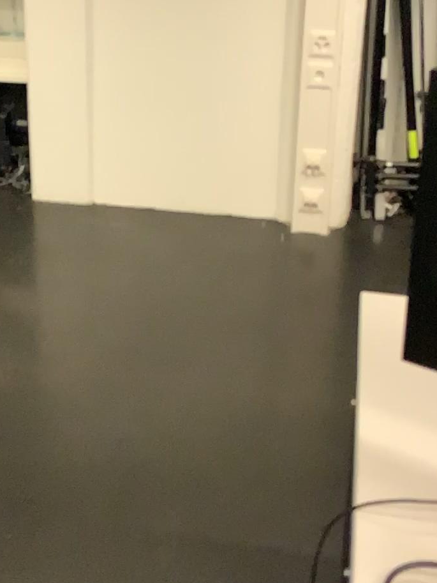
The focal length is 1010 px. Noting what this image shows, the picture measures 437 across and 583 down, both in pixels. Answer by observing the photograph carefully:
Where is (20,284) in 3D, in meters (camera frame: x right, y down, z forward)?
(-0.64, -0.02, 3.28)

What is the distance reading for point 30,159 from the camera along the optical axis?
12.6 ft

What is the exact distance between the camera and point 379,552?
115 centimetres

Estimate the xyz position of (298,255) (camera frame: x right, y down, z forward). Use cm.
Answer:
(28, -13, 358)

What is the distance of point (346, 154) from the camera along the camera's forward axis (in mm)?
3808

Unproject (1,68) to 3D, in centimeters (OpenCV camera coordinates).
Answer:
(-85, -87, 386)

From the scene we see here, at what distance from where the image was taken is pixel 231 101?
3637 mm

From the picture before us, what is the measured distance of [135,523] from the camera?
2286 millimetres

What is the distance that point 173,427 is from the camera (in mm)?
2608

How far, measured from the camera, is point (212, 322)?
3.10 meters

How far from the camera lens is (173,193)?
3.82m

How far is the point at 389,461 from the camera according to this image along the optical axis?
1.28 metres
